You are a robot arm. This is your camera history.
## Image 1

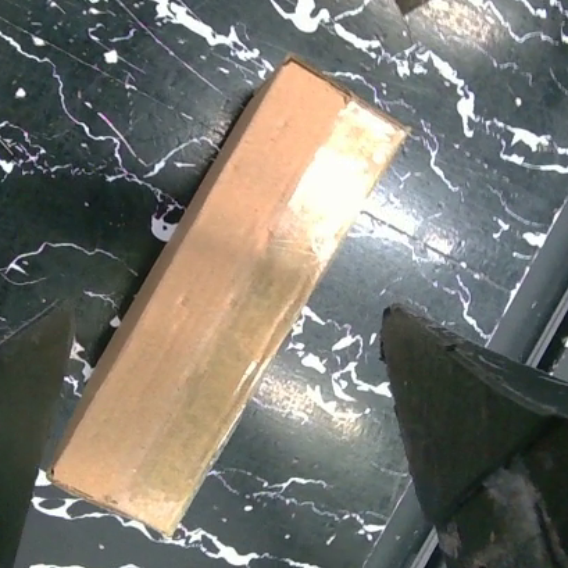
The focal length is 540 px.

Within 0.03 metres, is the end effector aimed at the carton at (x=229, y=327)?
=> no
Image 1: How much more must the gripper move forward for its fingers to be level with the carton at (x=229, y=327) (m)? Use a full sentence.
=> The approach depth from the fingertips to the carton at (x=229, y=327) is about 0.024 metres.
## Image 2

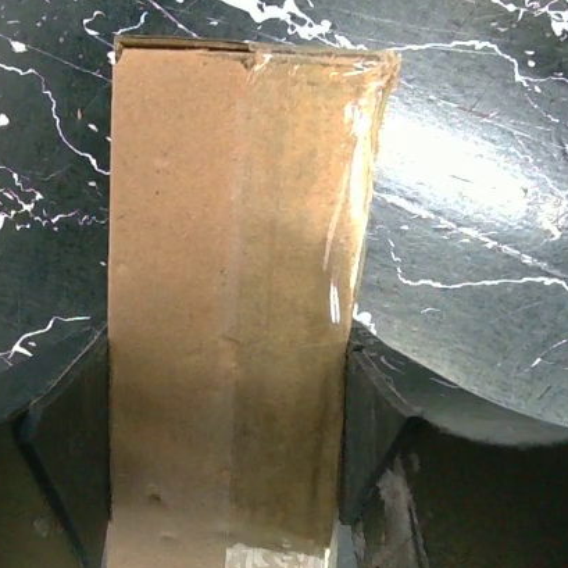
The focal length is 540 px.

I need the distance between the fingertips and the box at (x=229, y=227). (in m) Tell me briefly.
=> Distance from the fingertips to the box at (x=229, y=227): 0.049 metres.
